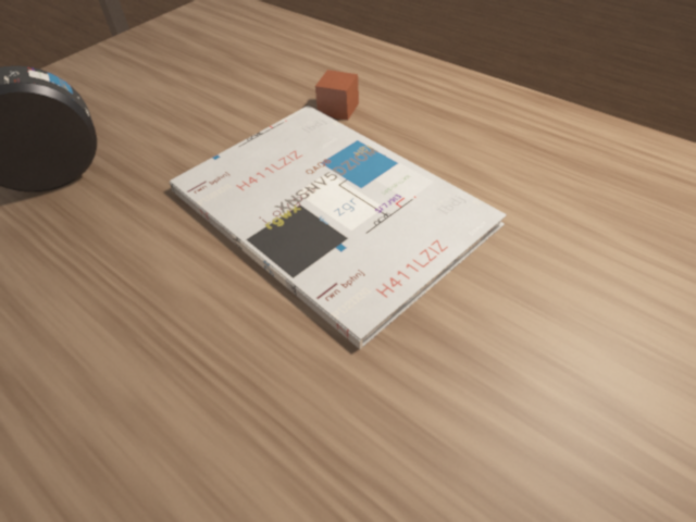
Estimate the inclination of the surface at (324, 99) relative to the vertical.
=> Around 0°.
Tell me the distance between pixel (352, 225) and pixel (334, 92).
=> Around 0.142 m.
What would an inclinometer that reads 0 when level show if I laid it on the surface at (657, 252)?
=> Around 0°.
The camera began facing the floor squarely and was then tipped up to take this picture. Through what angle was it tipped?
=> Around 42°.
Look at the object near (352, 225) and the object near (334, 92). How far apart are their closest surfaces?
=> Around 0.005 m.
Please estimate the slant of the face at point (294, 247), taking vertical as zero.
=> Around 90°.
